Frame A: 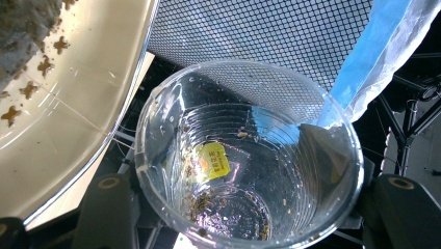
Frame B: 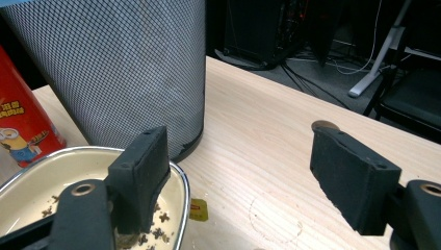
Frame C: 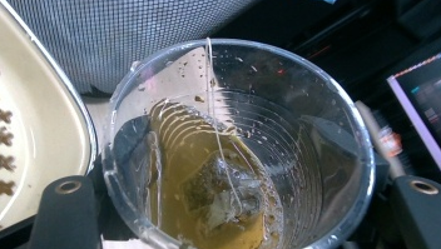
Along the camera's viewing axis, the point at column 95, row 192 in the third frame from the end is six centimetres out.
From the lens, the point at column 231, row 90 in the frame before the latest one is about fifty centimetres away.
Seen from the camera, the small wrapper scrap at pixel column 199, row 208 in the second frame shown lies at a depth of twenty-one centimetres.
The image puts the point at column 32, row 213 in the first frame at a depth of eight centimetres.
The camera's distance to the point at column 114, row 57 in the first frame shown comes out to eleven centimetres.
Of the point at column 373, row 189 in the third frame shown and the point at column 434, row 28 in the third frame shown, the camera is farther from the point at column 434, row 28 in the third frame shown.
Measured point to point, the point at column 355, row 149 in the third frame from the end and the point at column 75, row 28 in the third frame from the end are twelve centimetres apart.
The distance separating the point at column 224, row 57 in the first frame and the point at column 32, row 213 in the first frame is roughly seventeen centimetres.
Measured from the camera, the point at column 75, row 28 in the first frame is ten centimetres away.
